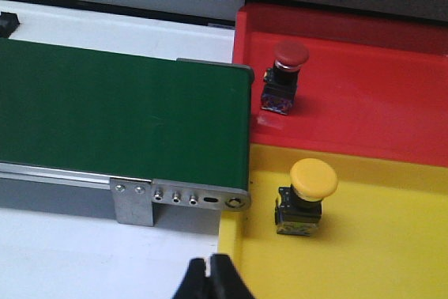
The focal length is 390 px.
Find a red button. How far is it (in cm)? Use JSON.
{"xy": [291, 53], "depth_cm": 40.3}
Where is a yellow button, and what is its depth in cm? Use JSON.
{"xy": [314, 181], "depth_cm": 30.8}
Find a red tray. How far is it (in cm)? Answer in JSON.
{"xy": [379, 92], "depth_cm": 49.2}
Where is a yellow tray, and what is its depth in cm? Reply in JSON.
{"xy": [363, 292], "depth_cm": 33.6}
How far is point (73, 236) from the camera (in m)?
0.349
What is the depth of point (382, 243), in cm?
36.6
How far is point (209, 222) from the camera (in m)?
0.368
